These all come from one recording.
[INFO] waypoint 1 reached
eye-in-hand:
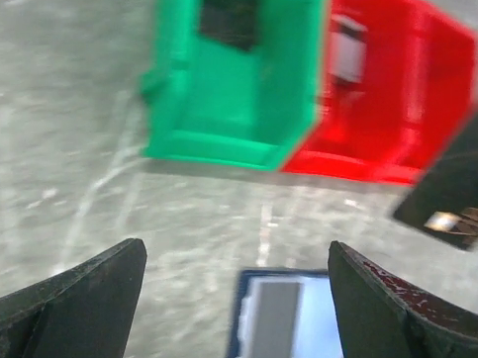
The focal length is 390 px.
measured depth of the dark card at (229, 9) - 34.6 centimeters.
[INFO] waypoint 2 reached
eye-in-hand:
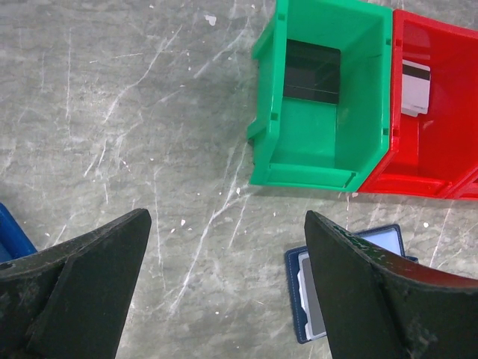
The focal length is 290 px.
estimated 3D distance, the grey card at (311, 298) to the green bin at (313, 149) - 16.7 centimeters.
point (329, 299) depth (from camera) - 11.1 centimeters.
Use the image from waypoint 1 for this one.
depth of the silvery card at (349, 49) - 40.4 centimeters.
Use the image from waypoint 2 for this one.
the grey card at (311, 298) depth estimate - 31.8 centimeters.
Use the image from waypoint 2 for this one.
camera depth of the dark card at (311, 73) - 33.7 centimeters.
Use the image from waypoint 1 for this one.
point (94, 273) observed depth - 10.3 centimeters.
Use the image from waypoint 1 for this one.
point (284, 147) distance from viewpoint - 32.3 centimeters.
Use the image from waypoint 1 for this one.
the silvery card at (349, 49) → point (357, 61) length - 1.8 centimeters.
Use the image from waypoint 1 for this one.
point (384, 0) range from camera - 36.6 centimeters.
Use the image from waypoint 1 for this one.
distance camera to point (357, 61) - 41.1 centimeters.
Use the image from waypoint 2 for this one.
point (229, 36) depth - 32.4 centimeters.
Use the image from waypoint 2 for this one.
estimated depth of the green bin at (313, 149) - 34.2 centimeters.
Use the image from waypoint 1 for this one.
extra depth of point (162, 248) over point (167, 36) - 5.0 centimeters.
